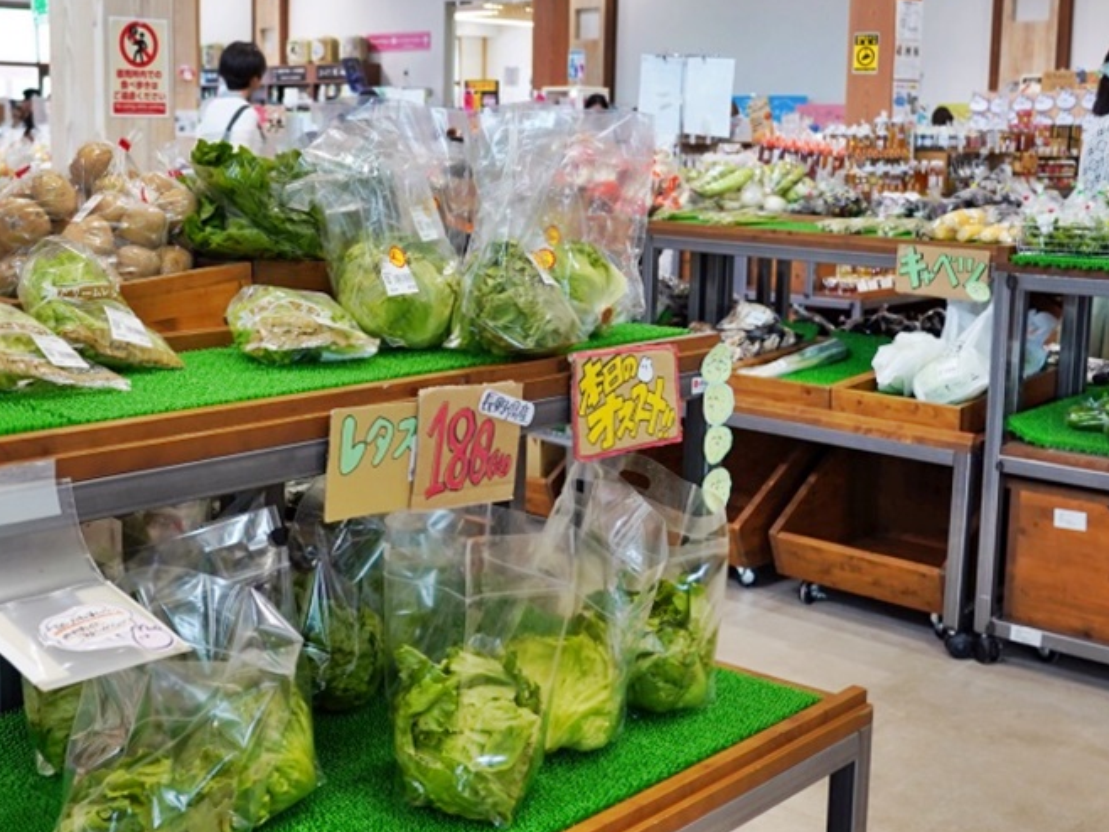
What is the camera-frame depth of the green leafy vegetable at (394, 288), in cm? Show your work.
Edges: (335, 294), (457, 294)
Real size across the line of sight ≈ 14.6 cm
Apparent size = 457 − 335 = 122 px
Focal length ≈ 1480 px
Distance = focal length × real size ÷ apparent size = 1480 × 14.6 ÷ 122 = 177.1 cm
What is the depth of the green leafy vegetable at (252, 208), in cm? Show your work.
Edges: (181, 231), (319, 231)
Real size across the line of sight ≈ 17.9 cm
Apparent size = 319 − 181 = 138 px
Distance = focal length × real size ÷ apparent size = 1480 × 17.9 ÷ 138 = 192.0 cm
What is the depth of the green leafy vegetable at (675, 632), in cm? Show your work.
Edges: (684, 572), (668, 714)
Real size across the line of sight ≈ 17.8 cm
Apparent size = √((684 − 668)² + (714 − 572)²) = 143 px
Distance = focal length × real size ÷ apparent size = 1480 × 17.8 ÷ 143 = 184.2 cm
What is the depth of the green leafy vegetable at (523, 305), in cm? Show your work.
Edges: (459, 332), (590, 332)
Real size across the line of sight ≈ 15.3 cm
Apparent size = 590 − 459 = 131 px
Distance = focal length × real size ÷ apparent size = 1480 × 15.3 ÷ 131 = 172.9 cm
